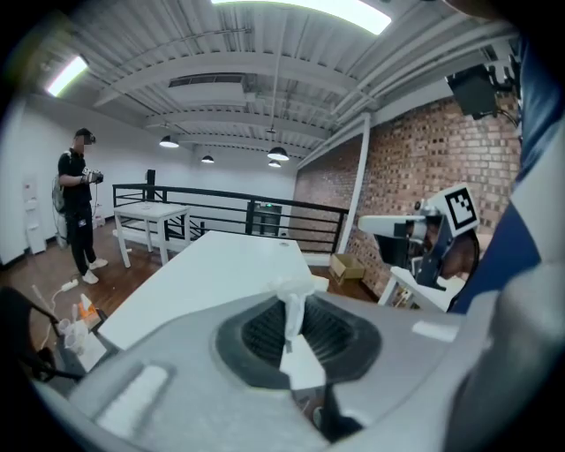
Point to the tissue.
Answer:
[290,305]

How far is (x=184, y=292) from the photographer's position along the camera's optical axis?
1.000ft

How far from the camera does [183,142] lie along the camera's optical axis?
393.3 centimetres

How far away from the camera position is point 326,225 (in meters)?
2.814

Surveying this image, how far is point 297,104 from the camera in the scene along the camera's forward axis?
205.0cm

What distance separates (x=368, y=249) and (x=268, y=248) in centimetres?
144.8

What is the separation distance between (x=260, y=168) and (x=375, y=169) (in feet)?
16.240

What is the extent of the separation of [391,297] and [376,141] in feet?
6.227

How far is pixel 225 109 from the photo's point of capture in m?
2.345

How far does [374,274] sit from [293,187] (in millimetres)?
5178

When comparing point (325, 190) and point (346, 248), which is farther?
point (325, 190)

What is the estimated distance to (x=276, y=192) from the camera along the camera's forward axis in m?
5.867

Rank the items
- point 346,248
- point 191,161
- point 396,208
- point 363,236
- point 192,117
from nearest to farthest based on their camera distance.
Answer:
point 396,208
point 363,236
point 346,248
point 192,117
point 191,161

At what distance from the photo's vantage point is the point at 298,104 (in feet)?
6.698

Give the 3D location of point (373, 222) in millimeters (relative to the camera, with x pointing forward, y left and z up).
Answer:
(187, -135, 5)

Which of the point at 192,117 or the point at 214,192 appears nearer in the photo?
the point at 214,192

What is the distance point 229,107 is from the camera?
2.282 metres

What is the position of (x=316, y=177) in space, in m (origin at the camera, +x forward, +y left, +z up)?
(3.623, -0.831, 1.372)
